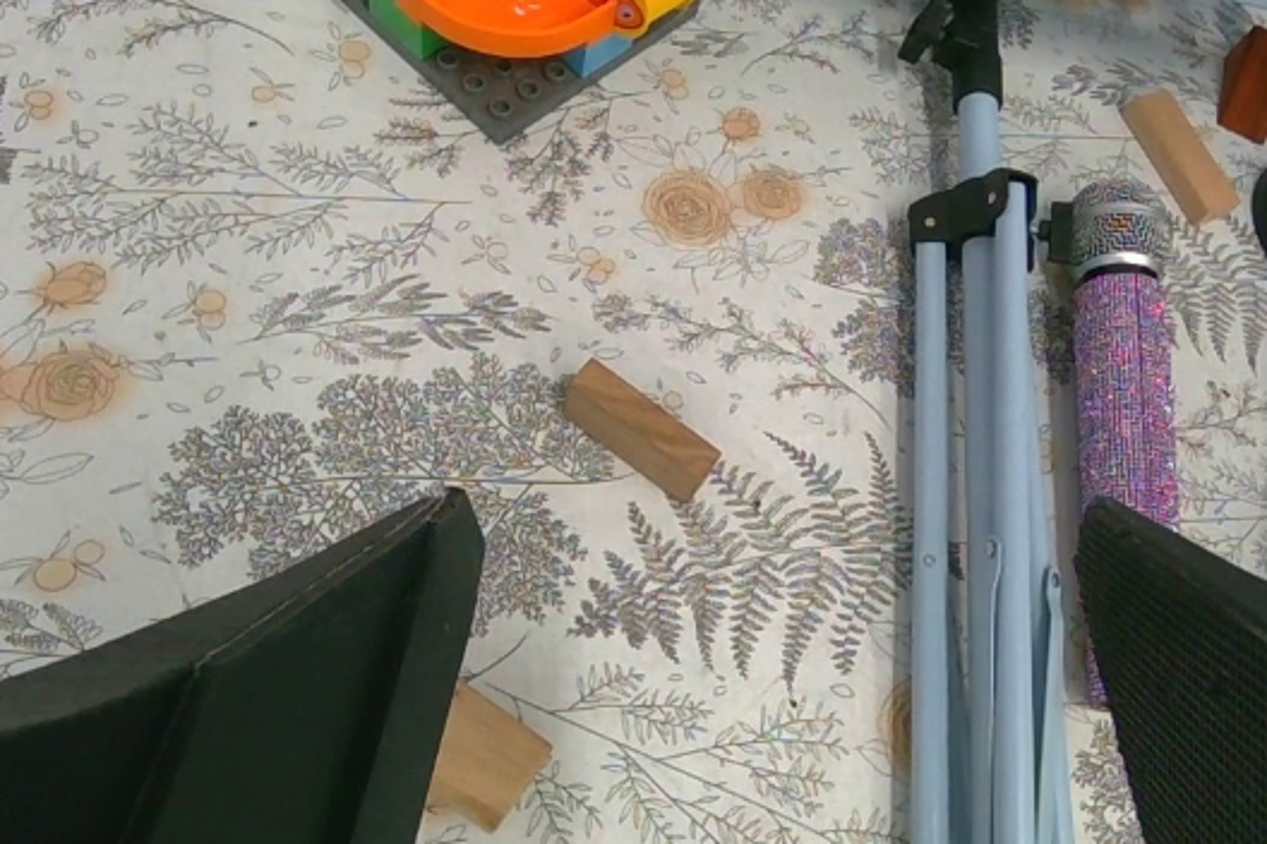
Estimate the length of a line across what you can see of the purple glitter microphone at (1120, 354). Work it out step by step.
True size: about 4.0 cm
Endpoints: (1076, 356), (1172, 353)
Size in the image = sqrt((1172 - 1076)^2 + (356 - 353)^2) = 96 px
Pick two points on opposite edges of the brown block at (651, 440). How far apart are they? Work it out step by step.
True size: about 6.0 cm
Endpoints: (571, 381), (704, 479)
Size in the image = sqrt((704 - 571)^2 + (479 - 381)^2) = 165 px
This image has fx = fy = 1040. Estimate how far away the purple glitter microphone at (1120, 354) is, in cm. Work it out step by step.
Depth = focal length * true size / size in the image = 1040 * 4.0 / 96 = 43.3 cm
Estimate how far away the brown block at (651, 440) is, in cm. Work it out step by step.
Depth = focal length * true size / size in the image = 1040 * 6.0 / 165 = 37.8 cm
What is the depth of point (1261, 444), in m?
0.49
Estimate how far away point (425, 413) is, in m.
0.38
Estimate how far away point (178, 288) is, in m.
0.38
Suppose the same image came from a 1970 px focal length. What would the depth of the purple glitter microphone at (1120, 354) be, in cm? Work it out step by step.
Depth = focal length * true size / size in the image = 1970 * 4.0 / 96 = 82.1 cm
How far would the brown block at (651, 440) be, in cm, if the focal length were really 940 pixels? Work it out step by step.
Depth = focal length * true size / size in the image = 940 * 6.0 / 165 = 34.2 cm
